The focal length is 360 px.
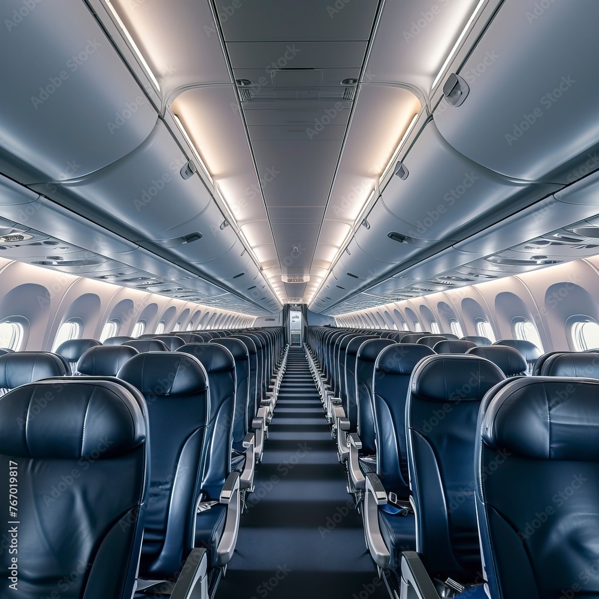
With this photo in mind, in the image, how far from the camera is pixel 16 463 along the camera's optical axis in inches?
55.1

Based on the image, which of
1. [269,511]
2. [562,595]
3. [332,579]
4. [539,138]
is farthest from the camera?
[269,511]

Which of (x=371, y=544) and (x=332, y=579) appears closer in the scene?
(x=371, y=544)

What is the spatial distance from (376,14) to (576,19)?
1.05 meters

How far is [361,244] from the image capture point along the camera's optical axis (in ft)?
18.1

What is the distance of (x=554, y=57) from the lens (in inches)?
52.5

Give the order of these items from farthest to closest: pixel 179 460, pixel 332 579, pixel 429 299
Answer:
pixel 429 299
pixel 332 579
pixel 179 460

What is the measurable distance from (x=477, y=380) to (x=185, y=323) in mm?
15701

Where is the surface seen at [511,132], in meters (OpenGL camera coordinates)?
(1.04, 0.82, -1.76)

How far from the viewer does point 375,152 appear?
3854 millimetres

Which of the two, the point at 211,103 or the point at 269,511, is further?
the point at 269,511

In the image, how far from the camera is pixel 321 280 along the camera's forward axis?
13.7 m

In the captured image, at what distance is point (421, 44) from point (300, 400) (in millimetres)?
7823

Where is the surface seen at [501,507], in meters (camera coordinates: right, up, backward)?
(0.77, -0.80, -1.38)

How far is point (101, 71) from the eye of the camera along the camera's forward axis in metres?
1.59

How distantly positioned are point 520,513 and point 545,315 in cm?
668

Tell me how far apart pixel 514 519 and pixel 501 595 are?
26 centimetres

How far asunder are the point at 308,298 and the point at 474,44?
777 inches

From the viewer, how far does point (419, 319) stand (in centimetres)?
1373

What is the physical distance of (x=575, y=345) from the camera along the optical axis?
6.52 meters

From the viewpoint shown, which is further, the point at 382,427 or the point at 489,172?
the point at 382,427

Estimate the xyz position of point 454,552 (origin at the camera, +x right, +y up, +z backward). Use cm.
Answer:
(89, -145, -206)

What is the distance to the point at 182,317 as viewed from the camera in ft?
52.1
